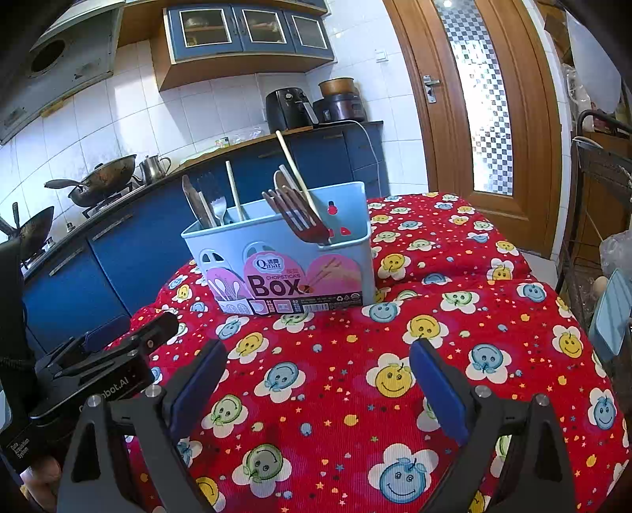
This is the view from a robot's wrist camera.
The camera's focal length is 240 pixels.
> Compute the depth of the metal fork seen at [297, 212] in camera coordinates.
Looks like 17.2 centimetres.
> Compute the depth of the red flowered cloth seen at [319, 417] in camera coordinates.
Looks like 14.4 centimetres.
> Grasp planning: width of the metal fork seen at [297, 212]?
Something like 2.1 centimetres.
